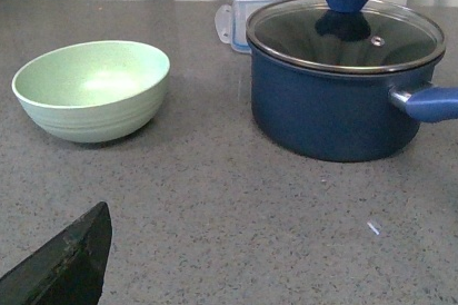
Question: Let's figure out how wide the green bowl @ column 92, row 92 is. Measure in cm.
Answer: Probably around 12.2 centimeters.

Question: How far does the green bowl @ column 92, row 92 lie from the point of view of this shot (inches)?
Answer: About 17.3 inches.

